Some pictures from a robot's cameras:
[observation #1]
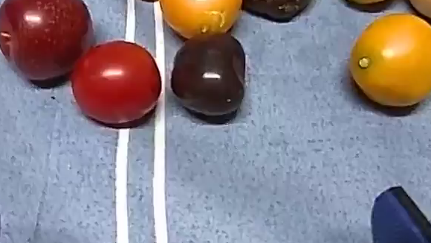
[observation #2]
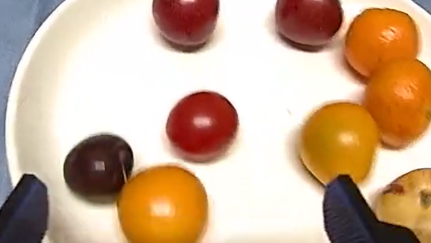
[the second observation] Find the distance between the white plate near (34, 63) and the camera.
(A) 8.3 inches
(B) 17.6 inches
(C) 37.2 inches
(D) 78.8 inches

A

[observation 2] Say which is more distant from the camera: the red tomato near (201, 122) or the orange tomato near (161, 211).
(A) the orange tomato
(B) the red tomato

B

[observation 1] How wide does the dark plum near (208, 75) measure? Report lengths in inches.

1.1 inches

